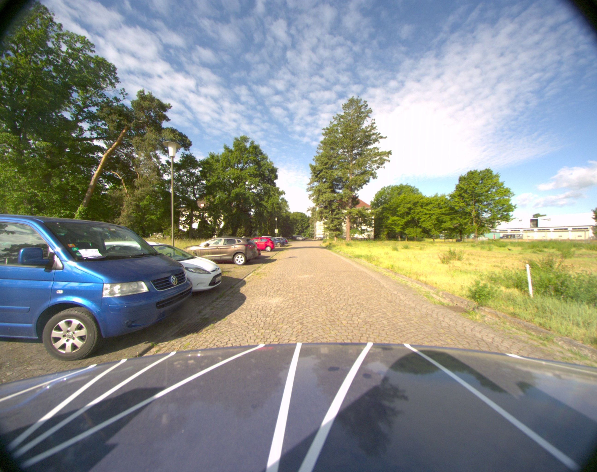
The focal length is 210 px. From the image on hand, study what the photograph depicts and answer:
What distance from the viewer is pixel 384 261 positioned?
12977mm

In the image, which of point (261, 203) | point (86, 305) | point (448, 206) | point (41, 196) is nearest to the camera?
point (86, 305)

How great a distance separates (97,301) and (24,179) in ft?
115

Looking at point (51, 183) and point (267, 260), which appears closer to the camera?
point (267, 260)

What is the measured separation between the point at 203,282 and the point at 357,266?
8.62 m

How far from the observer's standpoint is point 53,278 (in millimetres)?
2672

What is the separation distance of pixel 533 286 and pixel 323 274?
20.2 ft

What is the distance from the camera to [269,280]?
26.9 feet

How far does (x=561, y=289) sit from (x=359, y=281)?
4.85m

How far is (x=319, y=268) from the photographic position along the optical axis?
10672 millimetres

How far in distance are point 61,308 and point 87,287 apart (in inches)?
14.5

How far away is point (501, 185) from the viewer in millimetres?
29438

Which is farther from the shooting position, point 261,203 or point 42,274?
point 261,203

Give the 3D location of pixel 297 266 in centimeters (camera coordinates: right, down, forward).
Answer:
(-12, 153, 1158)

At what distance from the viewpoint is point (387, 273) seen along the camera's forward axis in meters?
9.28

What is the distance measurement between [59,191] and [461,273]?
125ft

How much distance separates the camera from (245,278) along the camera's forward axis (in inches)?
346

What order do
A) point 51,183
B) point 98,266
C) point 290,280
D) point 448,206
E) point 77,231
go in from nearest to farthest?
point 98,266, point 77,231, point 290,280, point 51,183, point 448,206

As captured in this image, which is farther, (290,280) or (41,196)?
(41,196)

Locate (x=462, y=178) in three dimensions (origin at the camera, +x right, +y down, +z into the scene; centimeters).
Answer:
(2540, -936, 3274)

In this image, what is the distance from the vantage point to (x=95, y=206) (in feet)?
85.8

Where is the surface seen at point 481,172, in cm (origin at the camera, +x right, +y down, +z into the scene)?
(2716, -985, 3124)

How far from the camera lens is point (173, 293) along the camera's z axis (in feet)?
12.1
